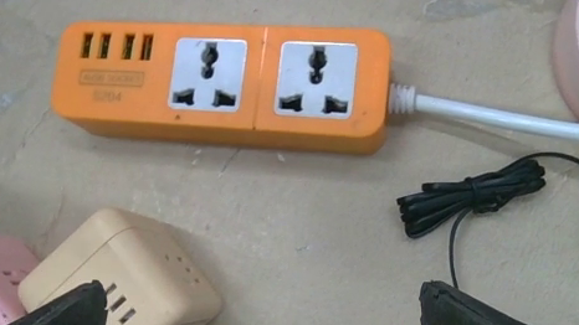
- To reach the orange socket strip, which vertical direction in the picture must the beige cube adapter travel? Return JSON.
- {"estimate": "up"}
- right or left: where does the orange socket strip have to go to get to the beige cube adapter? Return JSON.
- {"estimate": "left"}
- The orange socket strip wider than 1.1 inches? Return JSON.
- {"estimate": true}
